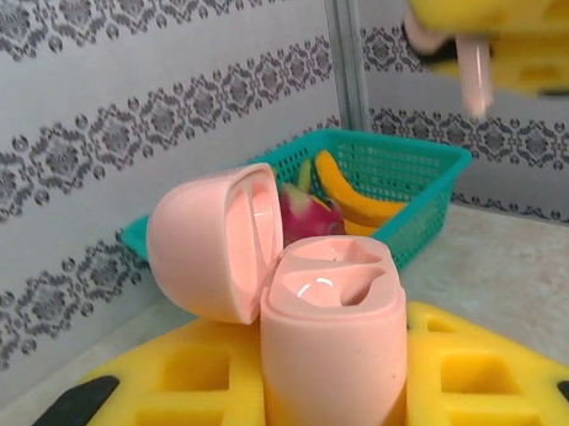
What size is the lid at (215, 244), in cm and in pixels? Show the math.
True size ≈ 2.0 cm
Opposite edges: (215, 175), (215, 319)
Apparent size = 319 - 175 = 144 px
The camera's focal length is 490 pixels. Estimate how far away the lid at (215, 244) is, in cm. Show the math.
Distance from the camera = focal length * true size / apparent size = 490 * 2.0 / 144 = 6.8 cm
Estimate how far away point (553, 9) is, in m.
0.09
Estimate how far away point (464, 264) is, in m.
0.56
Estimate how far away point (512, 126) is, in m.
0.68
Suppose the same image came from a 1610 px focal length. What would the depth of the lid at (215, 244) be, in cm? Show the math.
Distance from the camera = focal length * true size / apparent size = 1610 * 2.0 / 144 = 22.4 cm
